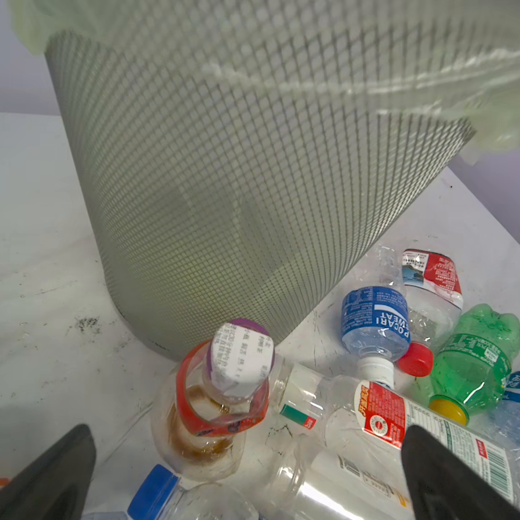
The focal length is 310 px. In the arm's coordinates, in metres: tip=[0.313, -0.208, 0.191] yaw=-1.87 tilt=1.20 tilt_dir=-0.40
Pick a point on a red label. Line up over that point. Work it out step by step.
Red label: at (230, 426)
Spot straight below the gripper: (196, 501)
Gap right in the image: about 0.009 m
Gap up in the image: about 0.027 m
Image right, in the arm's axes = (cos(yaw), sin(yaw)) = (cos(-1.87), sin(-1.87)) = (-0.295, -0.956)
Image up, in the arm's axes = (-sin(yaw), cos(yaw)) = (0.956, -0.295)
Move = gap right * image right + gap up * image up = 0.009 * (-0.295, -0.956) + 0.027 * (0.956, -0.295) = (0.023, -0.017) m
Goal = tip + move = (0.313, -0.208) + (0.023, -0.017) = (0.336, -0.225) m
Length of the move = sqrt(0.023^2 + (-0.017)^2) = 0.029 m
Lined up to begin with (within 0.02 m)? 0.029 >= 0.02, so no
